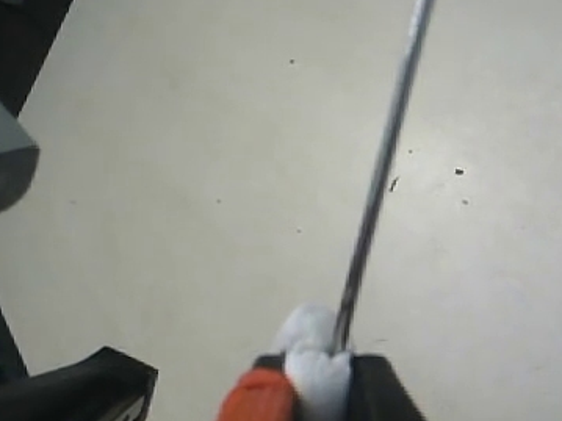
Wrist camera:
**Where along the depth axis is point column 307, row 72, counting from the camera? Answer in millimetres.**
roughly 487 mm

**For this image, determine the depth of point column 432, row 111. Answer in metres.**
roughly 0.395 m

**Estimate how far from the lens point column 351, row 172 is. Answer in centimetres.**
roughly 42.9 cm

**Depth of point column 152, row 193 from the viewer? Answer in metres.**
roughly 0.590 m

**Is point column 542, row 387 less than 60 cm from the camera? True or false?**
true

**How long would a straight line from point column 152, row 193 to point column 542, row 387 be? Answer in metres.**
roughly 0.358 m

